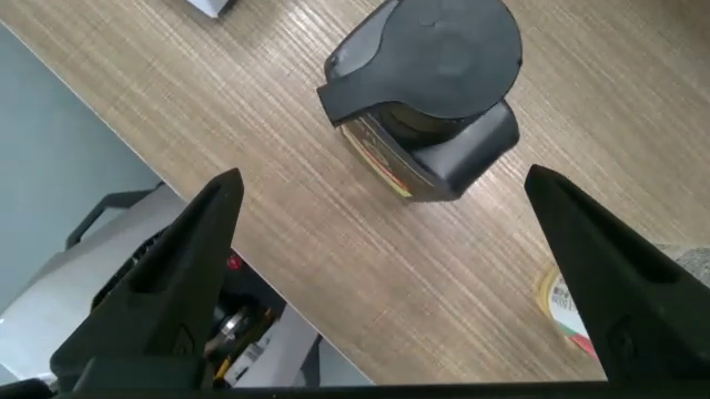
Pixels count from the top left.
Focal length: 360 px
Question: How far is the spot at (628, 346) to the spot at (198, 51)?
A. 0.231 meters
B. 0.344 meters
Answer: A

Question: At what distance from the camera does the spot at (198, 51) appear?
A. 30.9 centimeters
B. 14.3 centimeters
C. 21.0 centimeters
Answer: C

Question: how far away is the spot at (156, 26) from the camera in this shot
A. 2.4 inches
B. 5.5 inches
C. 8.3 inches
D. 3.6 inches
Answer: C

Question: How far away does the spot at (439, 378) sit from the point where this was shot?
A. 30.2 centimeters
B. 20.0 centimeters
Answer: B

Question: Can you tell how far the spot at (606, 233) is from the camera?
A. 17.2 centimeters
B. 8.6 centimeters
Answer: B

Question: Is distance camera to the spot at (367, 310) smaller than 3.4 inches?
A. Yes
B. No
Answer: B

